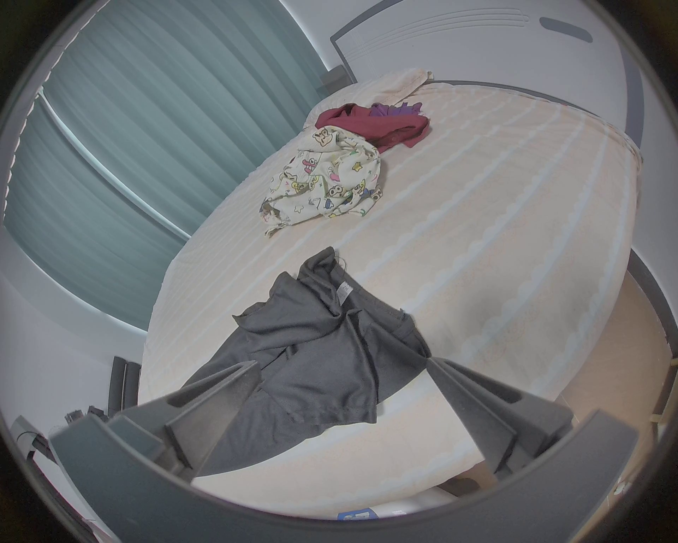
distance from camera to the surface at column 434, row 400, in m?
0.141 m
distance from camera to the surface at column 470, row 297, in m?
0.170 m
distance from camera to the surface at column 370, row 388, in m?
0.165 m
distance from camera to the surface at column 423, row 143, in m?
0.341 m
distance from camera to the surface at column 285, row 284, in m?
0.277 m
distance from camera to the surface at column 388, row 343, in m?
0.179 m
